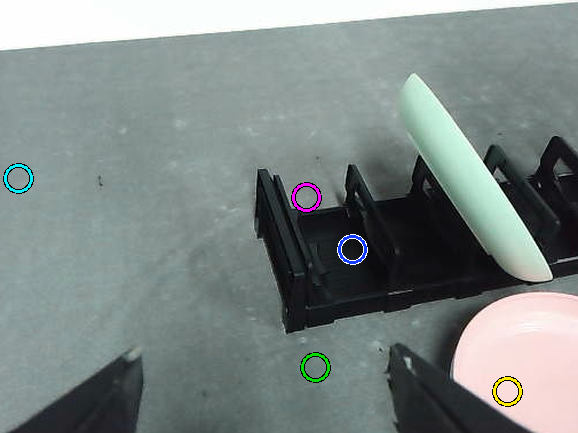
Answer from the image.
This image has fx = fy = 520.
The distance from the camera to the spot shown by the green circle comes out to 40.9 centimeters.
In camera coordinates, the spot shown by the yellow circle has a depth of 40.6 centimeters.
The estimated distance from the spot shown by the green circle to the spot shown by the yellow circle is 14.9 centimeters.
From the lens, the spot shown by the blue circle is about 48.5 centimeters away.
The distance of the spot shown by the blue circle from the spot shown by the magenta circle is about 8.6 centimeters.
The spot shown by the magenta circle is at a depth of 54.1 centimeters.
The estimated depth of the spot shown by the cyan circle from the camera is 52.9 centimeters.
